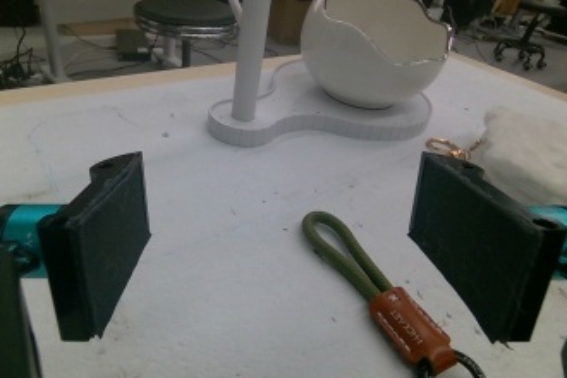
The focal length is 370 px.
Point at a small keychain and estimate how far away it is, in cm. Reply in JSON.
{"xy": [420, 339], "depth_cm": 16.5}
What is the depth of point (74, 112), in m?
0.31
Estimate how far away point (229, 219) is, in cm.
23.1
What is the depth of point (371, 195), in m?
0.27
